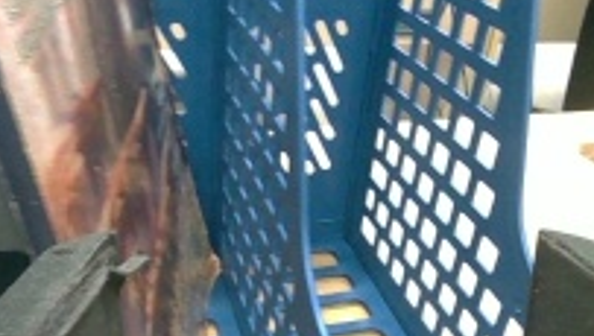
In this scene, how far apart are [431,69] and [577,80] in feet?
4.863

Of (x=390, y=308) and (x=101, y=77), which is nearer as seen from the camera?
(x=101, y=77)

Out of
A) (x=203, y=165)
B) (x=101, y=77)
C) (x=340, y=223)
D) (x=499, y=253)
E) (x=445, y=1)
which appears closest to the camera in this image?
(x=101, y=77)

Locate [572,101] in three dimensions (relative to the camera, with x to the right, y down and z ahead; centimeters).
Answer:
(68.0, -16.2, 164.3)

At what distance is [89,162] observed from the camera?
14.8 cm

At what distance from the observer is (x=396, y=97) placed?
0.318m

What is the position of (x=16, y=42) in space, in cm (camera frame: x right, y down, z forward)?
(-4.9, -2.2, 11.1)

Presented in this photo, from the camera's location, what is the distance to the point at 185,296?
255 mm

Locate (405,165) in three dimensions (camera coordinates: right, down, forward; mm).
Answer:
(52, -1, 317)

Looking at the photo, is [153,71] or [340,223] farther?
[340,223]

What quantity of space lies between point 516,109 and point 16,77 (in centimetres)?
17.6

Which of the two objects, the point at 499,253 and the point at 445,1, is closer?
the point at 499,253

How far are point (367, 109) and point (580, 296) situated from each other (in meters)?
0.262

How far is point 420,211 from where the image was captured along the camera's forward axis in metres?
0.303

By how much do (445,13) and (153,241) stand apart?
0.155 m

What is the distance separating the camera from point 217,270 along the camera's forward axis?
340mm

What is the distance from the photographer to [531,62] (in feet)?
0.735

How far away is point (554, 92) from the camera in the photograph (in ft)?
6.592

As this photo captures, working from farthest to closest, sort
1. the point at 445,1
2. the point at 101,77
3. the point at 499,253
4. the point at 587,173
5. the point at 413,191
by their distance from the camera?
the point at 587,173
the point at 413,191
the point at 445,1
the point at 499,253
the point at 101,77

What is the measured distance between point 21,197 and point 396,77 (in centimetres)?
24.5

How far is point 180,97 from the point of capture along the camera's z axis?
0.314 meters

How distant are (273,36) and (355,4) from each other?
0.115 m

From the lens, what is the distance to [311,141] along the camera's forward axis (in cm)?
35.5
